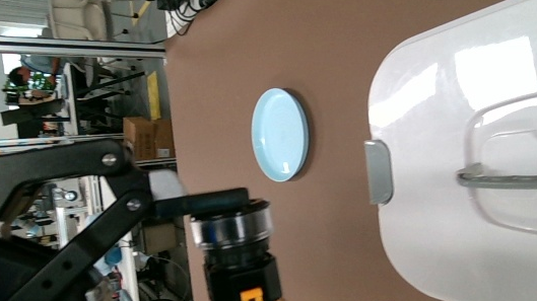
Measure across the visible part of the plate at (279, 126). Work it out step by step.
Physical span ≈ 18.5 cm
Edge pixels: (280, 89), (280, 181)
Apparent span = 181 − 89 = 92 px
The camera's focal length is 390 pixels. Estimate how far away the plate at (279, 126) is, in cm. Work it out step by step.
Distance from the camera = focal length × physical span / apparent span = 390 × 18.5 / 92 = 78.4 cm
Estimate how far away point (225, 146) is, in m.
1.026
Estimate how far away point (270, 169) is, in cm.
83.1
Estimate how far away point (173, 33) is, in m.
1.252
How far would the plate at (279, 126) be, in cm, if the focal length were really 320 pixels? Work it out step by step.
Distance from the camera = focal length × physical span / apparent span = 320 × 18.5 / 92 = 64.3 cm
